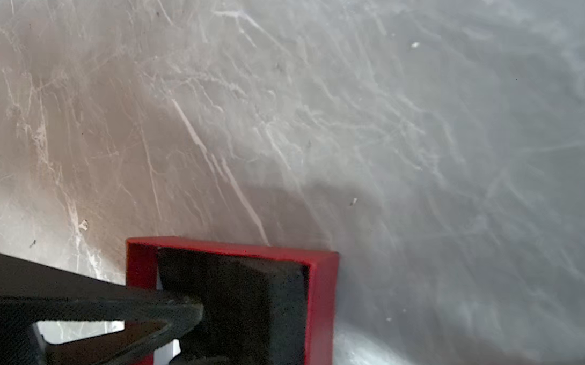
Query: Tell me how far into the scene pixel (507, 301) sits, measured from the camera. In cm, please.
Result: 12.6
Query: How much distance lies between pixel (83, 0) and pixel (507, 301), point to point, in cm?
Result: 24.2
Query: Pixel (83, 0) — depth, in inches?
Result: 7.9
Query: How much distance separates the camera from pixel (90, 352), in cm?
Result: 12.2
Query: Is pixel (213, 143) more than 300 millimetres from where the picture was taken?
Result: no
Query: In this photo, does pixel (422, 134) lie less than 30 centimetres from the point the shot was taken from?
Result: yes
